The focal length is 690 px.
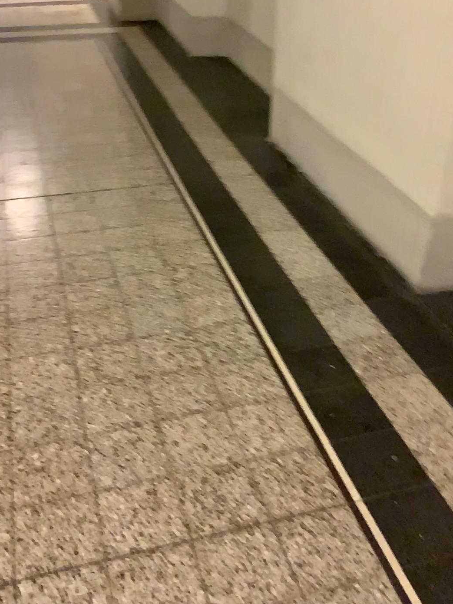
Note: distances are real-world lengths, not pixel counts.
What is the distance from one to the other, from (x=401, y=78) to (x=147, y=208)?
123cm

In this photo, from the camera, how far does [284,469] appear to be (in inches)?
73.2

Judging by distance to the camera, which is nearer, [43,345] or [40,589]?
[40,589]

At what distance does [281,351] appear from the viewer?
2271 mm

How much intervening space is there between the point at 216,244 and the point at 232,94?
2.01m

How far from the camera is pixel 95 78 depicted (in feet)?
15.5

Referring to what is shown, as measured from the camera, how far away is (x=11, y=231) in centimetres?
290

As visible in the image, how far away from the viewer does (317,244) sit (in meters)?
2.85

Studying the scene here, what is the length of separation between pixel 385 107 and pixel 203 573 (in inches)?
73.5

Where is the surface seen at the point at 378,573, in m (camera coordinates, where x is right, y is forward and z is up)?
(0.34, 1.61, -0.61)

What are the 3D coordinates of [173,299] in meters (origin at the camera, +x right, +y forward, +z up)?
(-0.19, 2.51, 0.01)

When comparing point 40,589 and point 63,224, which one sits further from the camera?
point 63,224

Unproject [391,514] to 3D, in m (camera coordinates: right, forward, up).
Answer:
(0.41, 1.75, -0.52)

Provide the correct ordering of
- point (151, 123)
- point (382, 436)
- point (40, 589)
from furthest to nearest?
point (151, 123) > point (382, 436) > point (40, 589)

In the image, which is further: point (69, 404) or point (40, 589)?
point (69, 404)

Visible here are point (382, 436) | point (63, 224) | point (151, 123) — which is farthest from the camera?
point (151, 123)

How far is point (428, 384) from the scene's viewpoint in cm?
215

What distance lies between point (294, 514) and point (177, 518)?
29 cm

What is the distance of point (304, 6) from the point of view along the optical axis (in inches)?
128

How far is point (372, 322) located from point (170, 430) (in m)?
0.85

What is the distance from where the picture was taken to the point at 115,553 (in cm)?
163

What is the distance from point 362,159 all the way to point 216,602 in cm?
195

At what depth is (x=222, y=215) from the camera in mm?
3064
